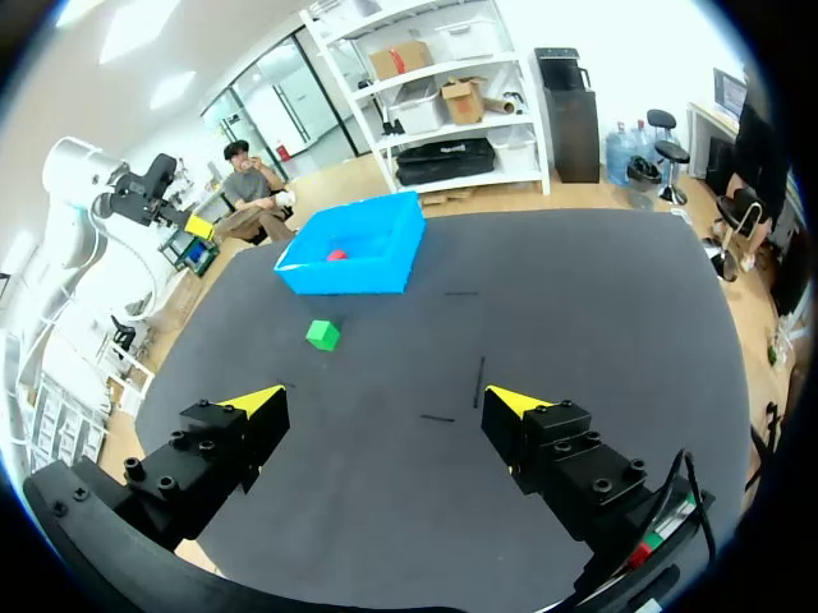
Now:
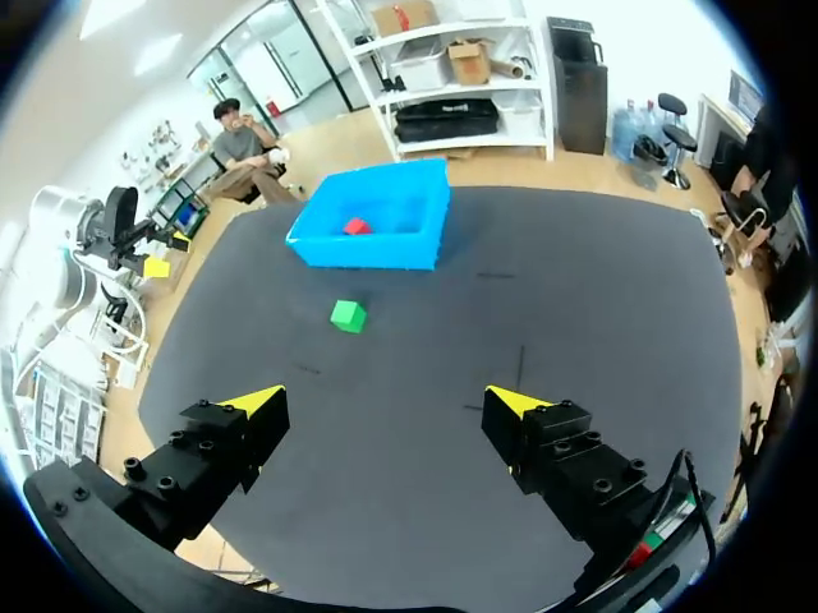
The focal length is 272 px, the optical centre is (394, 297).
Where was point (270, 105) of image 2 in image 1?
[280, 149]
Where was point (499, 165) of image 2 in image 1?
[497, 203]
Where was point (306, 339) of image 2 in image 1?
[287, 357]
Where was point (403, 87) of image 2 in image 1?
[401, 130]
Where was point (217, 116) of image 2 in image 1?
[228, 157]
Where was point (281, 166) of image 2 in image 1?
[288, 209]
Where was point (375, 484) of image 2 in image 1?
[335, 493]
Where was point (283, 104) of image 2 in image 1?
[292, 148]
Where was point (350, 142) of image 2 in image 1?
[356, 187]
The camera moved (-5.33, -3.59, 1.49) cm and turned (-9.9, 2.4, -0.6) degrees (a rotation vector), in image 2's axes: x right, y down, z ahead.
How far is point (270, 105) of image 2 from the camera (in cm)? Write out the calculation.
Match in image 1: (280, 149)
Lens distortion: too large to triangulate
Depth by eye ≈ 294.6 cm
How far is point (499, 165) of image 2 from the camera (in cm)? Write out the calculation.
Match in image 1: (497, 203)
Lens distortion: too large to triangulate
Depth by eye ≈ 151.3 cm
